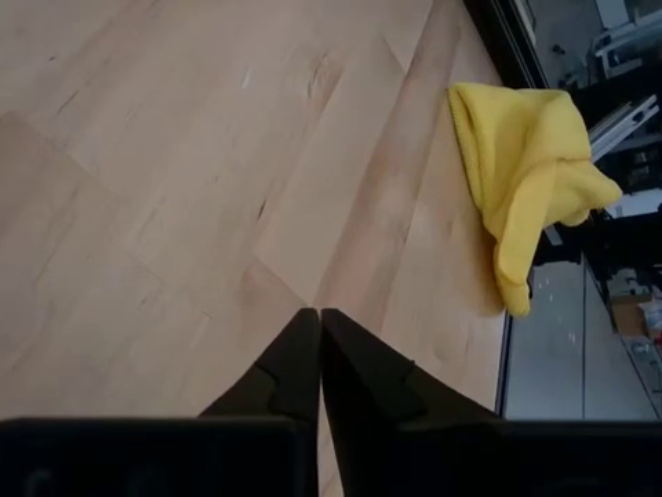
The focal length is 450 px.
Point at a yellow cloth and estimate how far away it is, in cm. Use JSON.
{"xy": [537, 184], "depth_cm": 32.5}
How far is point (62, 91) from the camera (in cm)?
13.6
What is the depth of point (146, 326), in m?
0.14
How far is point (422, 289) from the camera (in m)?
0.27
